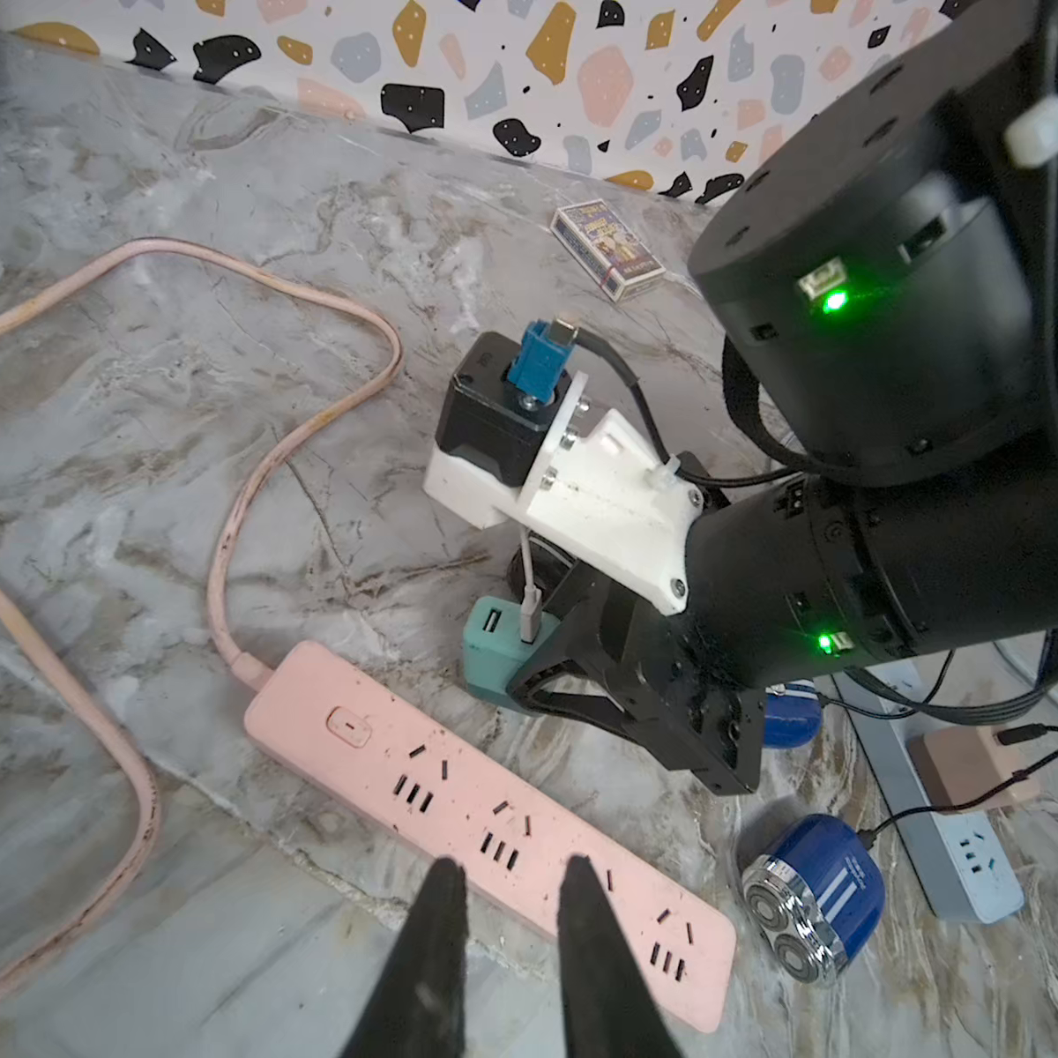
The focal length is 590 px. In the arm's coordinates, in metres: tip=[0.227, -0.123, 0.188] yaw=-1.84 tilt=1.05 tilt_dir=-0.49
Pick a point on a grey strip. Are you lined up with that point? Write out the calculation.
Grey strip: at (980, 879)
Going straight down, the gripper lands at: (354, 914)
Gap right in the picture ~ 0.328 m
Gap up in the picture ~ 0.017 m
Picture right, in the arm's axes = (cos(yaw), sin(yaw)) = (cos(-1.84), sin(-1.84)) = (-0.266, -0.964)
Picture up, in the arm's axes = (-sin(yaw), cos(yaw)) = (0.964, -0.266)
Move = gap right * picture right + gap up * picture up = 0.328 * (-0.266, -0.964) + 0.017 * (0.964, -0.266) = (-0.071, -0.321) m
Target = tip + move = (0.227, -0.123) + (-0.071, -0.321) = (0.156, -0.444) m
Length of the move = sqrt((-0.071)**2 + (-0.321)**2) = 0.329 m
Lined up (within 0.02 m)? 0.329 >= 0.02, so no
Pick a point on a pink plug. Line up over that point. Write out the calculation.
Pink plug: at (969, 762)
Going straight down, the gripper lands at: (354, 914)
Gap right in the picture ~ 0.304 m
Gap up in the picture ~ 0.067 m
Picture right, in the arm's axes = (cos(yaw), sin(yaw)) = (cos(-1.84), sin(-1.84)) = (-0.266, -0.964)
Picture up, in the arm's axes = (-sin(yaw), cos(yaw)) = (0.964, -0.266)
Move = gap right * picture right + gap up * picture up = 0.304 * (-0.266, -0.964) + 0.067 * (0.964, -0.266) = (-0.016, -0.311) m
Target = tip + move = (0.227, -0.123) + (-0.016, -0.311) = (0.211, -0.434) m
Length of the move = sqrt((-0.016)**2 + (-0.311)**2) = 0.311 m
Lined up before the move (within 0.02 m)? 0.311 >= 0.02, so no
